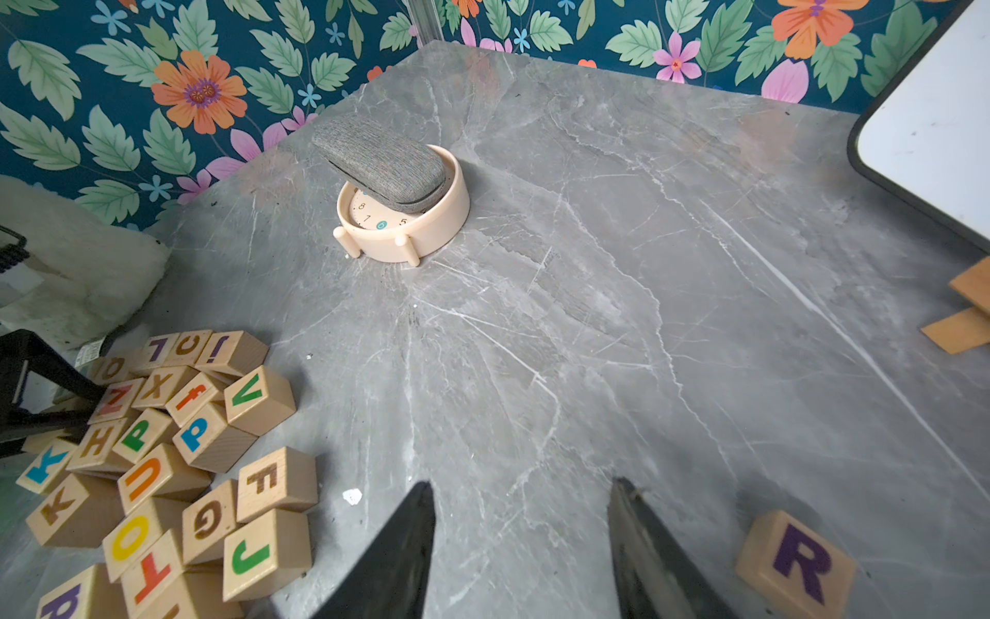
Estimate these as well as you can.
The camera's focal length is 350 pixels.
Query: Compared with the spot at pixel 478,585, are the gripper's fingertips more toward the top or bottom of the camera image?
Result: top
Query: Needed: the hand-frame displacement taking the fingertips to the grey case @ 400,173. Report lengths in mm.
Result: left by 97, up by 47 and forward by 248
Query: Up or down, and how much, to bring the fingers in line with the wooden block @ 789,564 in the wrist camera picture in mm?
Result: down by 72
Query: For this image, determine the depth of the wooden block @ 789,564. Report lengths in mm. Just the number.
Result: 148
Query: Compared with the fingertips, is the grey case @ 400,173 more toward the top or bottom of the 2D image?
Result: top
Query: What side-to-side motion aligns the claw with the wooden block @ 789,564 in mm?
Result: right by 118
